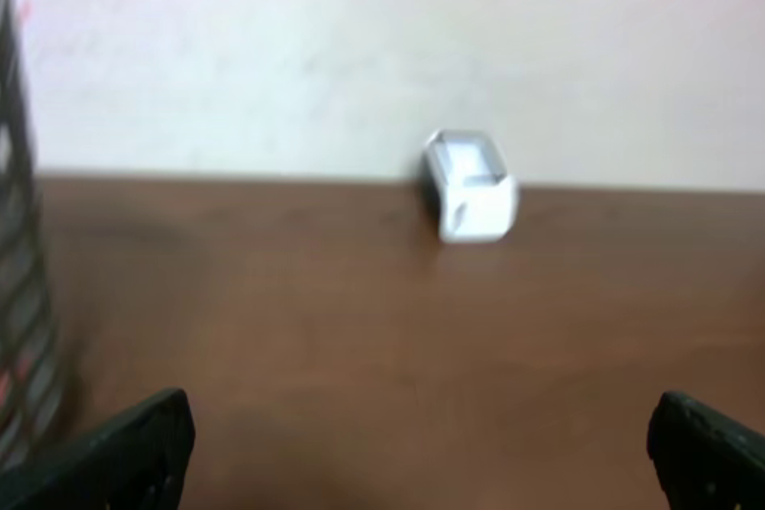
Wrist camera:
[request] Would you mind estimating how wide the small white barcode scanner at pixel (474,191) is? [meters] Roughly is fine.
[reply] 0.10 meters.
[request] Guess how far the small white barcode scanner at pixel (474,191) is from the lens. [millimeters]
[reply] 522 millimeters.
